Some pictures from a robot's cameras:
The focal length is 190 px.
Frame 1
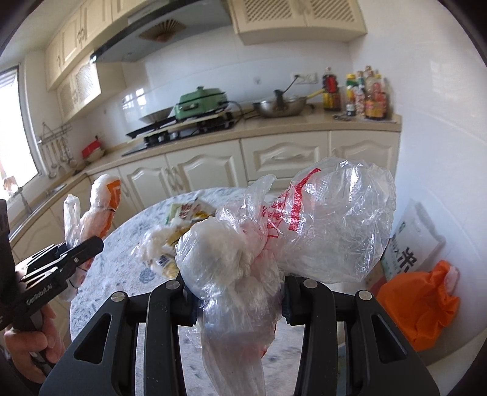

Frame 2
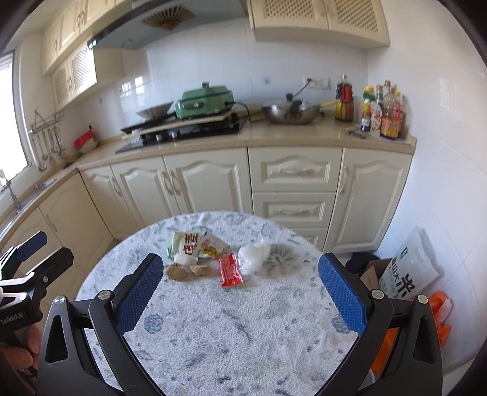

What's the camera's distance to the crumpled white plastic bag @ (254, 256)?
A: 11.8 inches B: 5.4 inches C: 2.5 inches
A
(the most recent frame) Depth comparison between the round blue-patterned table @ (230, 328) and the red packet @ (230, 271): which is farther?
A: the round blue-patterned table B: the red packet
B
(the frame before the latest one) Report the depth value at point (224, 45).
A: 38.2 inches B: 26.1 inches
A
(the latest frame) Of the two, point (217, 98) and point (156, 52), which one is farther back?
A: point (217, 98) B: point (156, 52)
B
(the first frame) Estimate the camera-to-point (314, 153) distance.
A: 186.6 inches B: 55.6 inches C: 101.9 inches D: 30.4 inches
D
